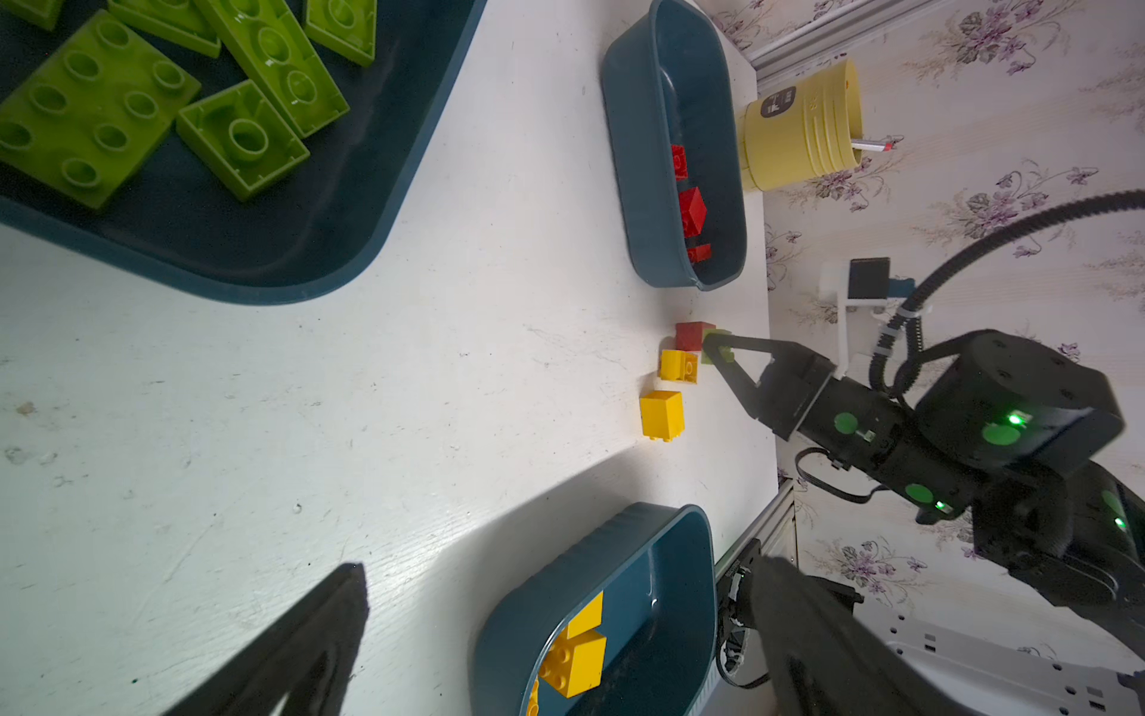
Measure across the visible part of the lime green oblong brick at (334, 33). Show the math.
True size ≈ 3.5 cm
Edges: (305, 33), (376, 33)
Size in pixels = 376 - 305 = 71 px
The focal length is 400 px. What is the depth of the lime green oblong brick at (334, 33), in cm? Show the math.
Depth = focal length * true size / size in pixels = 400 * 3.5 / 71 = 19.7 cm
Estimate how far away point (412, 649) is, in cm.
24.2
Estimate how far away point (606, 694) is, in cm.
35.9
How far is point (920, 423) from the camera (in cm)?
27.2
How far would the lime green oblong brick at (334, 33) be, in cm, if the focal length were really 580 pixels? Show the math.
Depth = focal length * true size / size in pixels = 580 * 3.5 / 71 = 28.6 cm
